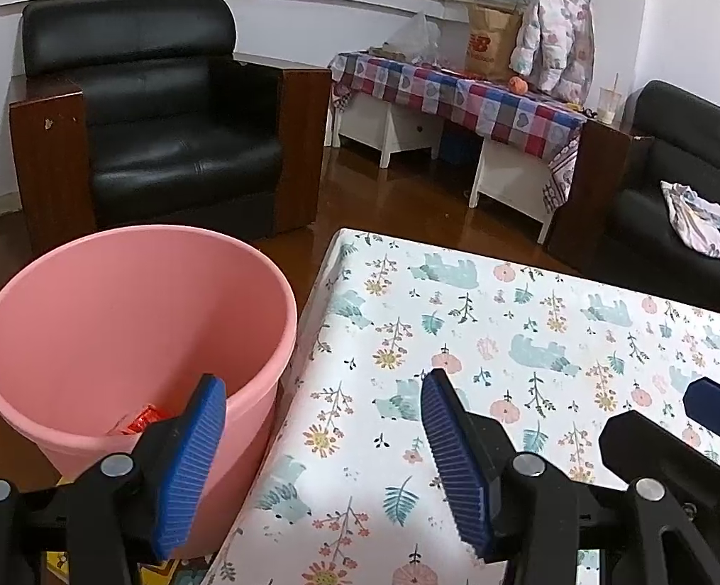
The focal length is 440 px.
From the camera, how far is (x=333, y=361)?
29.2 centimetres

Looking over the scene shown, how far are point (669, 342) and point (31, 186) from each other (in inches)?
45.63

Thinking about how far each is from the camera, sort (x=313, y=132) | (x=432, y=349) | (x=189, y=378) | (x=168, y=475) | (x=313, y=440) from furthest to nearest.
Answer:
1. (x=313, y=132)
2. (x=189, y=378)
3. (x=432, y=349)
4. (x=313, y=440)
5. (x=168, y=475)

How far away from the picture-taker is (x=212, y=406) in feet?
0.35

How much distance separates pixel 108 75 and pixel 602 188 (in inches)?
65.90

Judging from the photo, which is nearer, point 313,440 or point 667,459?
point 667,459

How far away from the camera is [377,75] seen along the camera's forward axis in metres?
1.86

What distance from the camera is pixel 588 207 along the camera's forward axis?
4.489ft

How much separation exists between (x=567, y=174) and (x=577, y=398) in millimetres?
1306

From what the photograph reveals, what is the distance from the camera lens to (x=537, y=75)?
1.66 meters

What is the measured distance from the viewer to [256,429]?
254 millimetres

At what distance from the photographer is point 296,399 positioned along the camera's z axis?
0.26 metres

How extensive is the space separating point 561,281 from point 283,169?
998mm

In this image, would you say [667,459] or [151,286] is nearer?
[667,459]

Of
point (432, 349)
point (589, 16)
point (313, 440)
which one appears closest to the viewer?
point (313, 440)

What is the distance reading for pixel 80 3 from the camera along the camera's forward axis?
3.263 ft

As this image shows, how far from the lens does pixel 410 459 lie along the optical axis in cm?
24.6

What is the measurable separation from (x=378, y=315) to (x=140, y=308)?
212 mm

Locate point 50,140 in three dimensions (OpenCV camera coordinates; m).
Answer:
(-0.667, -0.326, 0.732)

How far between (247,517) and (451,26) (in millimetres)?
2797

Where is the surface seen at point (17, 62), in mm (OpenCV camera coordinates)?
(-1185, -798, 1012)

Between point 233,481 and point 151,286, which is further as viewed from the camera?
point 151,286

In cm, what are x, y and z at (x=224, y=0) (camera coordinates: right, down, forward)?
(-53.4, -119.4, 143.4)
